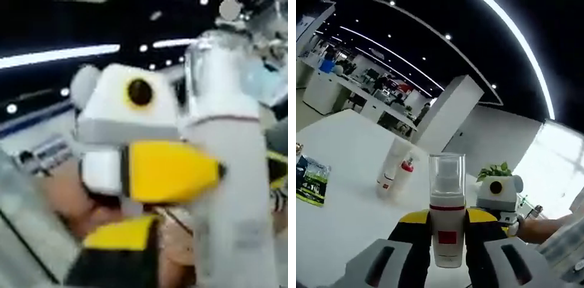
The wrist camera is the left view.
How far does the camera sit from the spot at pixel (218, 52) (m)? 0.126 m
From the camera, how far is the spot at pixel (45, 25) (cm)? 348.8 cm
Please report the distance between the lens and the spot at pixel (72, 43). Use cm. 434.2 cm
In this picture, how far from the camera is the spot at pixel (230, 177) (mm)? 110 mm
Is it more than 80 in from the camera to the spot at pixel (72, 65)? yep
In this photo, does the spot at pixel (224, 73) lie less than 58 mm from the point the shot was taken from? nope
